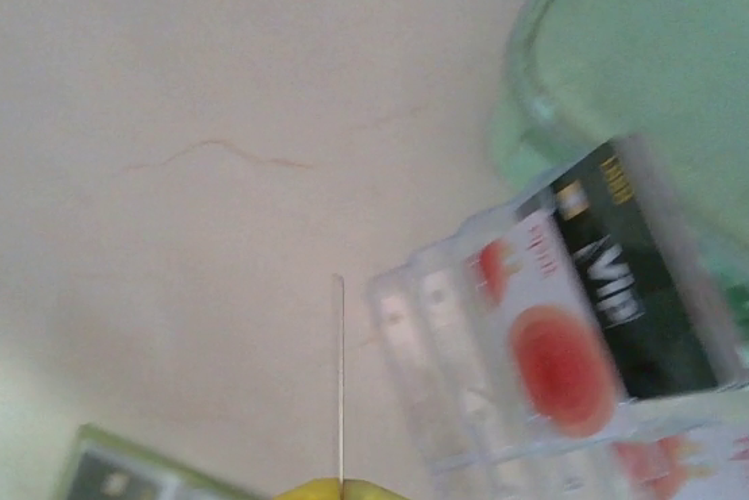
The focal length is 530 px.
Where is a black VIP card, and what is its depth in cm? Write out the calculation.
Pixel: (653, 342)
Endpoints: (577, 163), (676, 394)
Span in the image = √((676 − 577)² + (394 − 163)²) = 251 px
Physical span ≈ 8.5 cm
Depth = focal length × physical span ÷ span in the image = 530 × 8.5 ÷ 251 = 17.9 cm
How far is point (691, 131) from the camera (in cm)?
19.7
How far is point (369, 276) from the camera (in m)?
0.296
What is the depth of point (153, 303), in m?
0.316
